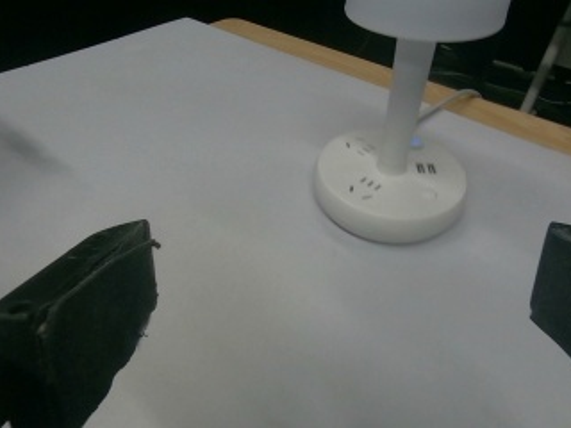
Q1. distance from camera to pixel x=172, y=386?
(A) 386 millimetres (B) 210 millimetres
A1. (B)

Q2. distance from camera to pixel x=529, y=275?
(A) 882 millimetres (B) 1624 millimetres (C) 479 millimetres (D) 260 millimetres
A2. (D)

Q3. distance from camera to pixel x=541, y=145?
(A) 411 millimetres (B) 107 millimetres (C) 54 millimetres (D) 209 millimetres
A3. (A)

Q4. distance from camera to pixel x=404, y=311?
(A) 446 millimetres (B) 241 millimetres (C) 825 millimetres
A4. (B)

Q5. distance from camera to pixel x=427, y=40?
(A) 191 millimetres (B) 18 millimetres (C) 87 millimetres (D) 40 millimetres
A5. (A)

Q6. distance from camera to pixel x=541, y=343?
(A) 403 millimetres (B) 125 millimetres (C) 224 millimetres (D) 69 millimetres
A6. (C)

